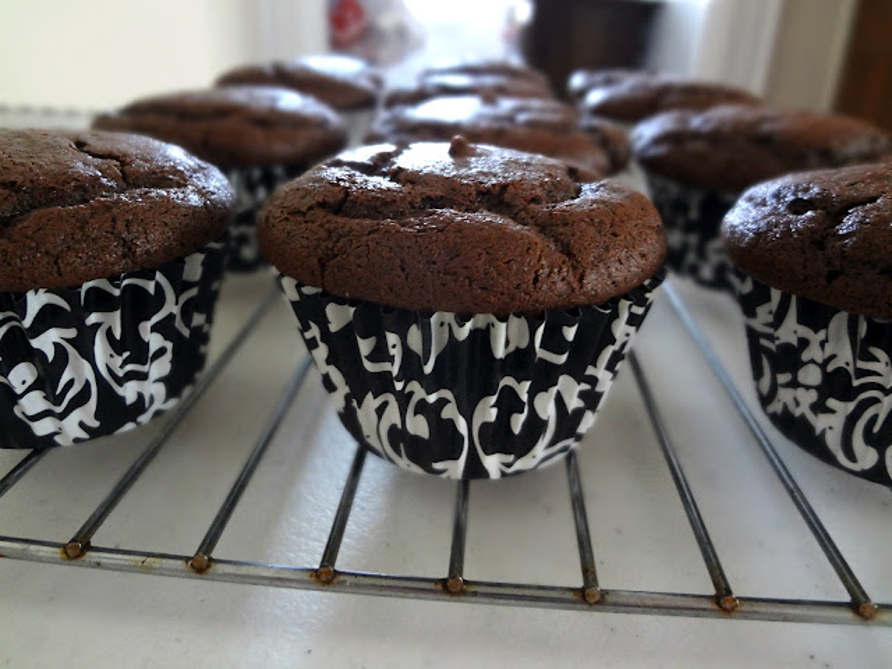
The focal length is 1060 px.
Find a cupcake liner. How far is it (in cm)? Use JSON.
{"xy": [467, 377], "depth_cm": 19.4}
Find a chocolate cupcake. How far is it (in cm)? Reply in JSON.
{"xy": [464, 297], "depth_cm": 18.2}
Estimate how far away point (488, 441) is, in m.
0.202
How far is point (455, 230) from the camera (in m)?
0.186
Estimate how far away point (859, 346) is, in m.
0.194
